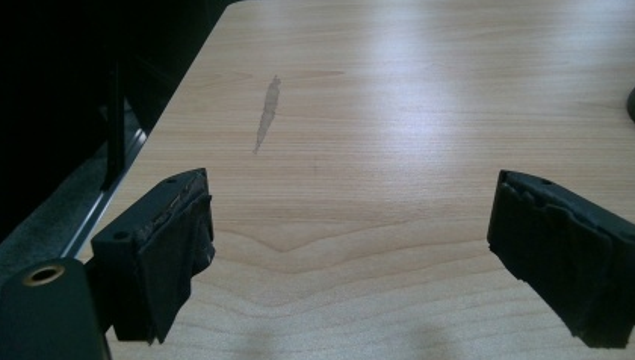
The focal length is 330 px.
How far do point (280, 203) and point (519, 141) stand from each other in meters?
0.142

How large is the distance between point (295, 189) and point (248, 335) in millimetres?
73

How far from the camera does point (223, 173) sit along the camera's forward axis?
0.591ft

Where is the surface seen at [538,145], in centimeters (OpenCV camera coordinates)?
(12.6, -1.9, 18.6)

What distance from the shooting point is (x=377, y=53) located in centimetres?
27.9

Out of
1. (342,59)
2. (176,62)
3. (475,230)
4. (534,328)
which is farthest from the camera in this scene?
(176,62)

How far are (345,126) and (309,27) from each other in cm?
17.0

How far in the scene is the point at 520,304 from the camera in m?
0.121

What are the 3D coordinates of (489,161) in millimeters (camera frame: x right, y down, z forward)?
(93, -10, 178)

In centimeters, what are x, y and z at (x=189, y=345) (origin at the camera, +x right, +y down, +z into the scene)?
(-4.5, 5.9, 11.6)

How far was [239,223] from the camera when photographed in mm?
155

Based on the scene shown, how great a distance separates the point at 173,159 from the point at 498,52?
267mm

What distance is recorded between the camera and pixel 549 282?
0.079 meters

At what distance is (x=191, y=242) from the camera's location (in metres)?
0.083

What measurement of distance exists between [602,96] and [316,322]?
24.3 centimetres

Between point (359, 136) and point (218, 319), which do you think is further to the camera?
point (359, 136)

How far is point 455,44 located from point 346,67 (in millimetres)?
104

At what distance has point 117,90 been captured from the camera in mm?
1100

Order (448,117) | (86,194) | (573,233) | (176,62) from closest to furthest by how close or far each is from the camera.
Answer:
(573,233) → (448,117) → (86,194) → (176,62)

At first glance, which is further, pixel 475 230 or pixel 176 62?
pixel 176 62

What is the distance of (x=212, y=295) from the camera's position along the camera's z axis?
12.9 centimetres

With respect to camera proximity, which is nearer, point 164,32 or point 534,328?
point 534,328

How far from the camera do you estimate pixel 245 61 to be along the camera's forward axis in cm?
27.8
